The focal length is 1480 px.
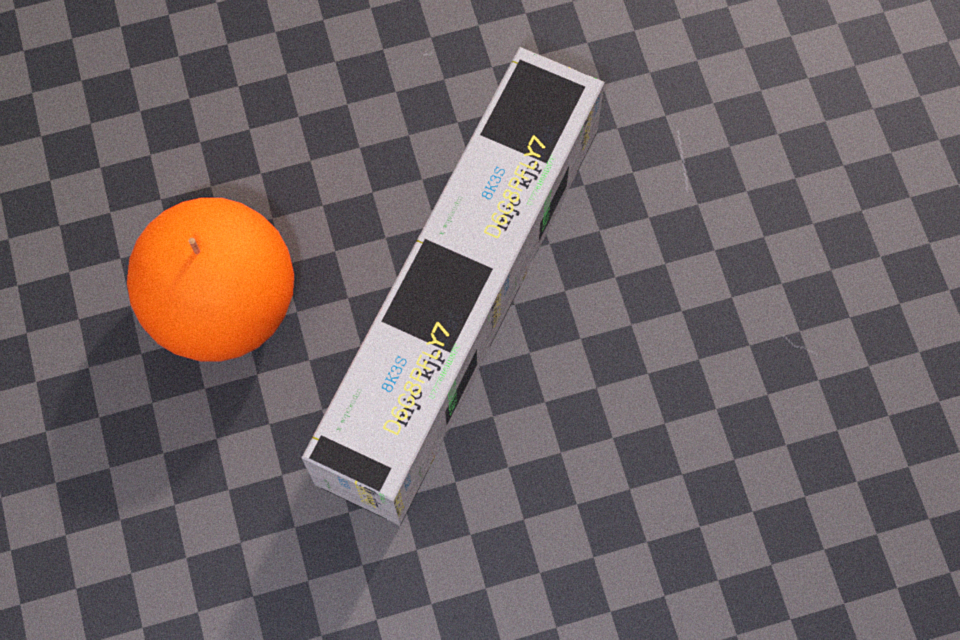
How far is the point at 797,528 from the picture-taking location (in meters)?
0.576

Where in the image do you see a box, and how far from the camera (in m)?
(455, 288), 0.562 m

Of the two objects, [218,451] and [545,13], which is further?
[545,13]

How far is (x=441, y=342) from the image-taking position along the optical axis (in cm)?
55.4

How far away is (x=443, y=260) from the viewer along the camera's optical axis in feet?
1.855

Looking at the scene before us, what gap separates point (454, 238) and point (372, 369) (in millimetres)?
61

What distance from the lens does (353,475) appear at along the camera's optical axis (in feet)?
1.764

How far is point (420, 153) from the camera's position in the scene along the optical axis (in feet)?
2.071

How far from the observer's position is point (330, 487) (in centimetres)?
57.0

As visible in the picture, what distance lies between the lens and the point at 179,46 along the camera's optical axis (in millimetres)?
650

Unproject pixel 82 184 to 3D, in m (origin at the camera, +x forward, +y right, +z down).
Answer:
(0.628, -0.169, -0.057)

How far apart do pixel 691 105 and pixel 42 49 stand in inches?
11.21

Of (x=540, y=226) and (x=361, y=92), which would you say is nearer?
(x=540, y=226)

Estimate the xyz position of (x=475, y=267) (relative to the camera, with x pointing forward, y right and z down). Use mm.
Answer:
(564, -2, -20)

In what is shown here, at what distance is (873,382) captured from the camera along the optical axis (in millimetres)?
596

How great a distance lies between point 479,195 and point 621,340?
8.6 cm

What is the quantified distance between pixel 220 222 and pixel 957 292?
0.300 m

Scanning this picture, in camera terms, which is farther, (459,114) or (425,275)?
(459,114)
